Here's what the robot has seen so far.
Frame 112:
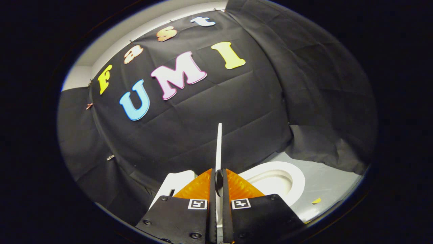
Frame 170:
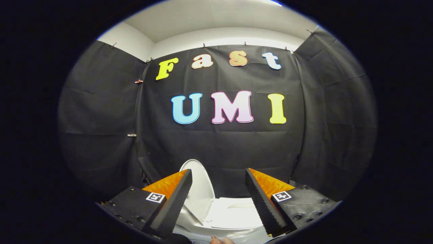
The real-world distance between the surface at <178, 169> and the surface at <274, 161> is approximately 89.4 centimeters.
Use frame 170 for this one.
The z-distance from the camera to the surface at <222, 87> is 95.7 centimeters.
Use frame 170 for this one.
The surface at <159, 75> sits 104.7 centimeters from the camera.
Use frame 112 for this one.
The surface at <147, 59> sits 61.6 centimeters from the camera.
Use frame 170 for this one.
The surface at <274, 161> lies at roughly 85.8 centimeters from the camera.
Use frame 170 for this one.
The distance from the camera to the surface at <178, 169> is 93.8 centimeters.
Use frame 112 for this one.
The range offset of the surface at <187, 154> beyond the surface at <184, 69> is 13.2 centimeters.
